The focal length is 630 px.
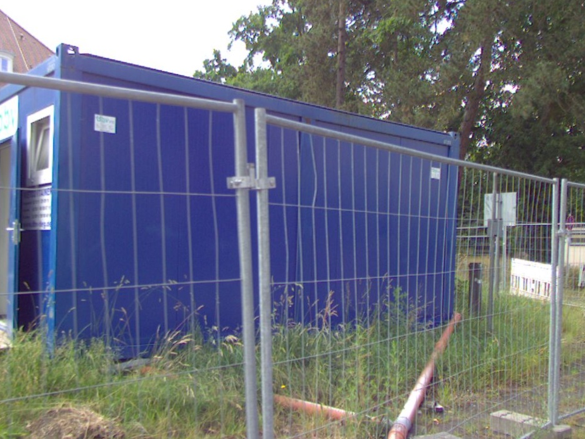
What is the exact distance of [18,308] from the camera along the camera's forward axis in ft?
18.9

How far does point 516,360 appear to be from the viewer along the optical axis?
23.8 feet

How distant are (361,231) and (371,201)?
1.37 ft

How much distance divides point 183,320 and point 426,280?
400 cm

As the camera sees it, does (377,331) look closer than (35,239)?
No

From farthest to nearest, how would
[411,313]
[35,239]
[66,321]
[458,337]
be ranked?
1. [411,313]
2. [458,337]
3. [35,239]
4. [66,321]

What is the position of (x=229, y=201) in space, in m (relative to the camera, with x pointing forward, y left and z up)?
(6.81, 0.69, 0.19)

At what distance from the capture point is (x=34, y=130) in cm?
621

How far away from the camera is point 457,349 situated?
6.75 meters

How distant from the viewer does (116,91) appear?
199 centimetres

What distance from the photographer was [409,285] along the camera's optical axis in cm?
879

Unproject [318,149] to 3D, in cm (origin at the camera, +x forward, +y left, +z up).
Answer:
(770, -31, 81)

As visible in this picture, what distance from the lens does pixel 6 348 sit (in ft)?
17.1

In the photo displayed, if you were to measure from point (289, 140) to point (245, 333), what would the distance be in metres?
2.26

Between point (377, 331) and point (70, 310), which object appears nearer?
point (70, 310)

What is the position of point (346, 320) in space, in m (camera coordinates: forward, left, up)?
(6.83, -0.58, -1.06)

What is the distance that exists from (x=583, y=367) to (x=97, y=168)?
6.14 meters

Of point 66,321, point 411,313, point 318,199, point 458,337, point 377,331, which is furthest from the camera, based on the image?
point 411,313

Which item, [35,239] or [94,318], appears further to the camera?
[35,239]

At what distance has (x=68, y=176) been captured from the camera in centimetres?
559

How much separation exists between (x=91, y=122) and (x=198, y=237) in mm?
1570

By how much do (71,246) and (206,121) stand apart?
6.42 feet

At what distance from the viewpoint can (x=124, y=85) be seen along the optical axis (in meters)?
1.99
